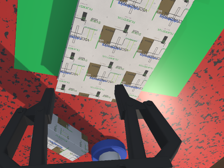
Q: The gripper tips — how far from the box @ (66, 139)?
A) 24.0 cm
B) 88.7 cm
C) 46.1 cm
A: A) 24.0 cm
